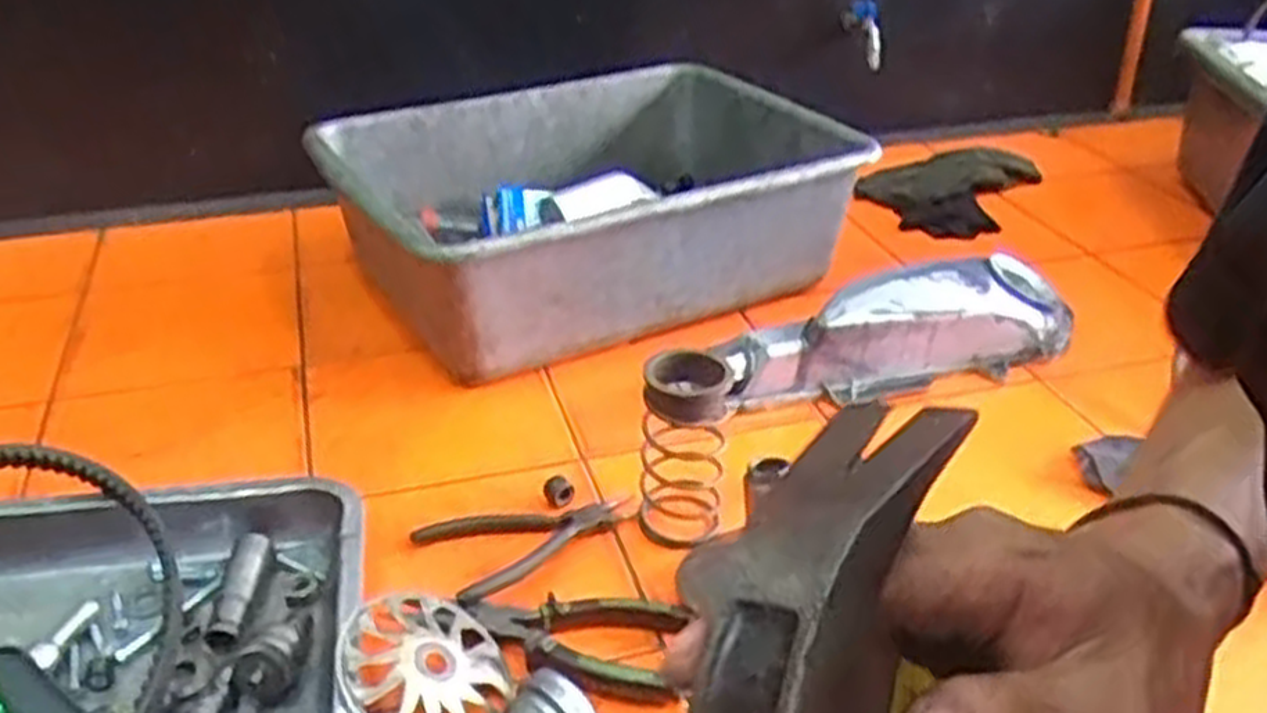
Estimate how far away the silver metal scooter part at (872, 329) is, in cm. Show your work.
Opposite edges: (715, 354), (1064, 300)
Actual span ~ 30.2 cm
Span in pixels = sqrt((1064 - 715)**2 + (354 - 300)**2) = 353 px
Focal length ~ 1070 px
Depth = focal length * actual span / span in pixels = 1070 * 30.2 / 353 = 91.5 cm
